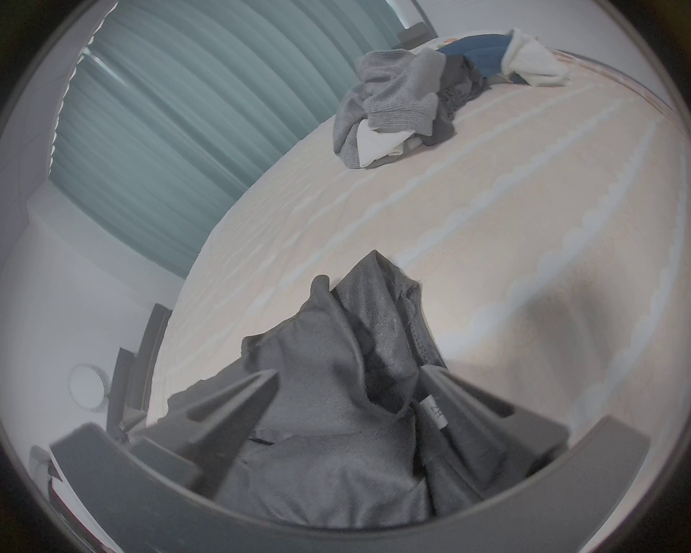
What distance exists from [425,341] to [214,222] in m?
2.052

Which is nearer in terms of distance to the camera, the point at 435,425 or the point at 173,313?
the point at 435,425

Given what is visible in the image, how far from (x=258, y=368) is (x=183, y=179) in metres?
1.893

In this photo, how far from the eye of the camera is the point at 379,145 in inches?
8.46

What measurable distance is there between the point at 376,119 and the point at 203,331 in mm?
510

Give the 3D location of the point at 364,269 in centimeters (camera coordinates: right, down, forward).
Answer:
(1.5, -0.6, 14.2)

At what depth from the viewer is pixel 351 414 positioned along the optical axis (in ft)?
0.306

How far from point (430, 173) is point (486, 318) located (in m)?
0.163

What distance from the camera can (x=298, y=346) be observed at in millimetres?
151

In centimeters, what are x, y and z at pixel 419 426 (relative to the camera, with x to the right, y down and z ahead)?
(4.2, 8.4, 8.4)

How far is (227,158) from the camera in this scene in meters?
1.169

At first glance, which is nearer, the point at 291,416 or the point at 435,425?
the point at 435,425

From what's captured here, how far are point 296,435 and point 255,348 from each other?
99mm

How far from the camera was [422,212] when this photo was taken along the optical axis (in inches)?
6.33

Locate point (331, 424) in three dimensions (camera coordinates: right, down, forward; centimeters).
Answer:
(-0.8, 8.9, 9.4)

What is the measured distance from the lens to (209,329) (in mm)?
332

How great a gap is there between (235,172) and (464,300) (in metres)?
1.744

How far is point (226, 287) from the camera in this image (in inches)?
14.63

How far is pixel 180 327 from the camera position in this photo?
52.9cm

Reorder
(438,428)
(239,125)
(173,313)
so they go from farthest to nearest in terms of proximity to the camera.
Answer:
(239,125) → (173,313) → (438,428)

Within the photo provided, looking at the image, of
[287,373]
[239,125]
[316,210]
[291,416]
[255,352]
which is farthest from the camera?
[239,125]

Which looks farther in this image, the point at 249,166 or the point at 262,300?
the point at 249,166

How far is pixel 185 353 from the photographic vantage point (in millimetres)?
380
